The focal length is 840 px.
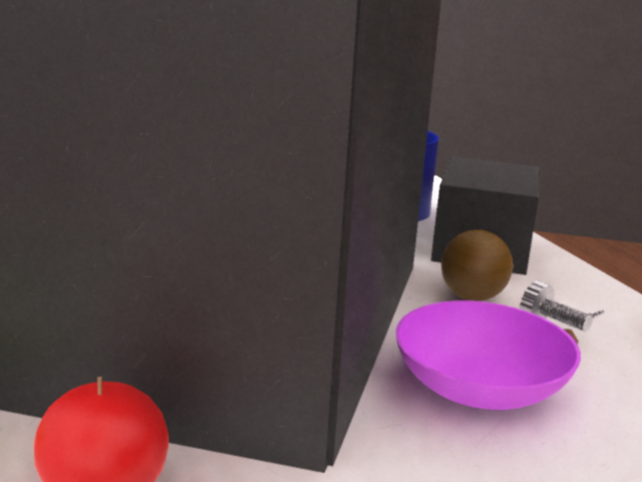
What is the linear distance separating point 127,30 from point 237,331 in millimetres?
185

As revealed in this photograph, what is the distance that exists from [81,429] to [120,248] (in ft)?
0.365

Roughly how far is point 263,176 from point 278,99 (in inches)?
1.76

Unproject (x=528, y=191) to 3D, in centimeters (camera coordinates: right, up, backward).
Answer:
(20.9, 5.0, -83.7)

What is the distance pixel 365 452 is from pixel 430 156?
1.587 ft

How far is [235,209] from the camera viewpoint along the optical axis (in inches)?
19.11

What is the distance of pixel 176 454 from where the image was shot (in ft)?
1.785

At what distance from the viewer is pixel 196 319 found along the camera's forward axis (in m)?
0.518

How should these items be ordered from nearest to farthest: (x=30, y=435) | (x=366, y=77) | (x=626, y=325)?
(x=366, y=77), (x=30, y=435), (x=626, y=325)

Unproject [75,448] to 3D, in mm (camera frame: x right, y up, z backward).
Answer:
(-131, -111, -457)

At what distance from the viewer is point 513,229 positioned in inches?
33.02

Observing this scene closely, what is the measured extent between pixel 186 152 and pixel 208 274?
75mm

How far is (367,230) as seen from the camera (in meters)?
0.540

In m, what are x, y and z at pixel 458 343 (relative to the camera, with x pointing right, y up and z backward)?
(0.113, -0.084, -0.682)

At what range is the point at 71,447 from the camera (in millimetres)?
457

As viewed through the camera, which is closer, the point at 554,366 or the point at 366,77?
the point at 366,77

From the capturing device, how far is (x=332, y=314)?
493 millimetres

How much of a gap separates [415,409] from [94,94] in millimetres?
310

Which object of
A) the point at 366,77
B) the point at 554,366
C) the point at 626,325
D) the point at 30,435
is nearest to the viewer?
the point at 366,77

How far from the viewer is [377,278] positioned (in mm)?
616

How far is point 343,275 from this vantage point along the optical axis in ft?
1.613
